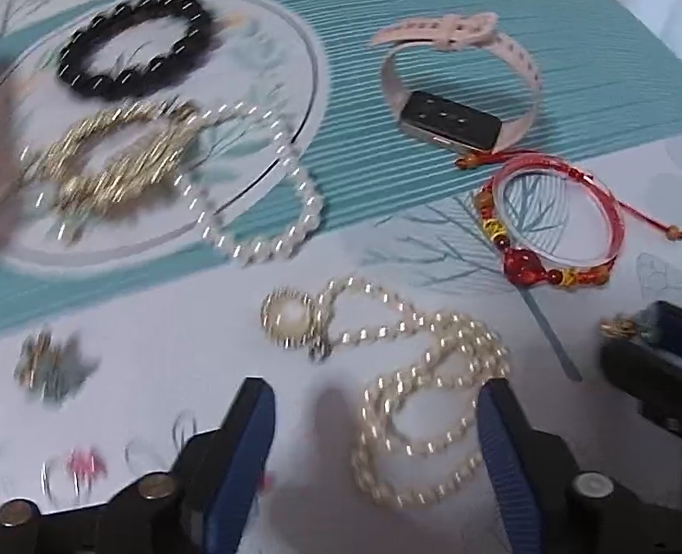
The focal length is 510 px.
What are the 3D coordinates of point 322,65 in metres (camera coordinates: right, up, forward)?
(-0.011, 0.112, 0.252)

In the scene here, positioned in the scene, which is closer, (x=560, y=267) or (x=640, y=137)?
(x=560, y=267)

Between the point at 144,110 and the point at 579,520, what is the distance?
0.245m

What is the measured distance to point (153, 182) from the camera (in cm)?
20.1

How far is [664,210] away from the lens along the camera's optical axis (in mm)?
209

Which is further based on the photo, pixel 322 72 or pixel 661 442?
pixel 322 72

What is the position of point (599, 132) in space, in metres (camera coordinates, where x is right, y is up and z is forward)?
(0.136, 0.076, 0.233)

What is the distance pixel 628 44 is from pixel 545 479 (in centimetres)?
32.2

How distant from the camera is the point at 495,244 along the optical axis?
0.625 feet

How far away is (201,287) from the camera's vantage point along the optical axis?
0.188 m

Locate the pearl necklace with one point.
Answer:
[423, 390]

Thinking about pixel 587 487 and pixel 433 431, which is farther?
pixel 433 431

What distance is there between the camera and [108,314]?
0.597 ft

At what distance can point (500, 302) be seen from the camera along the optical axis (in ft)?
0.610

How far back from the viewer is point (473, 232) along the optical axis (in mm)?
201

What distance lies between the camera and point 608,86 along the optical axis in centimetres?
25.3

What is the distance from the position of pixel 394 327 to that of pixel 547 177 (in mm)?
105

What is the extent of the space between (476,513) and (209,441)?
0.099 m
